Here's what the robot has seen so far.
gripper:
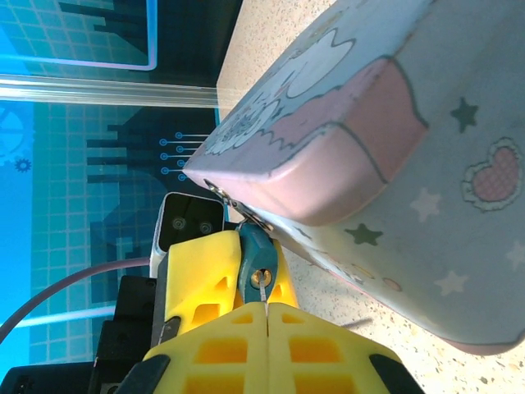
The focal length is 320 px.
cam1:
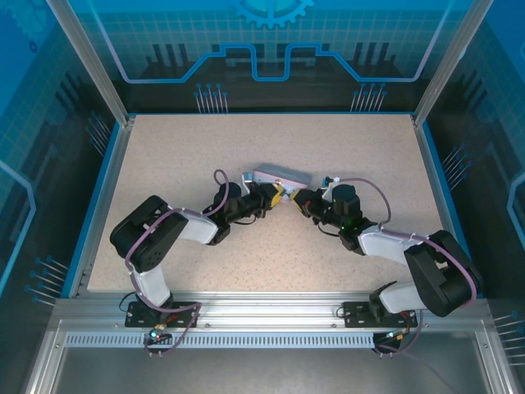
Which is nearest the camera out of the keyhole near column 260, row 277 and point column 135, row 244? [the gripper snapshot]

Closer: the keyhole near column 260, row 277

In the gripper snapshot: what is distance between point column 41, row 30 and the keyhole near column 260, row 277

Approximately 705 mm.

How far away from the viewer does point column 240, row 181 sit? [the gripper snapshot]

Around 75 mm.

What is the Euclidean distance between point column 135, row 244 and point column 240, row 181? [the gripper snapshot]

Best guess: 716 mm.

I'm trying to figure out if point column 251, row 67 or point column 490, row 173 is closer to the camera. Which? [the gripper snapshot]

The nearer one is point column 490, row 173.

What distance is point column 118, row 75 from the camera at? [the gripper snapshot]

Approximately 737 mm.

